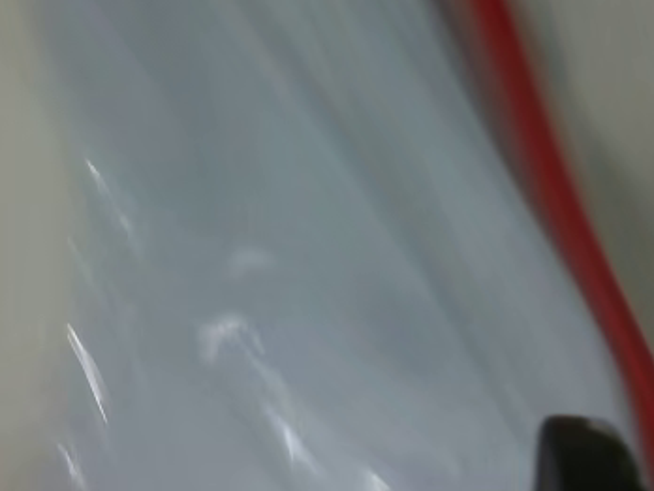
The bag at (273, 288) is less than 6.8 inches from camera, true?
no
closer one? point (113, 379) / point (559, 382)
point (559, 382)
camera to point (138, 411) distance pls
13.0 inches
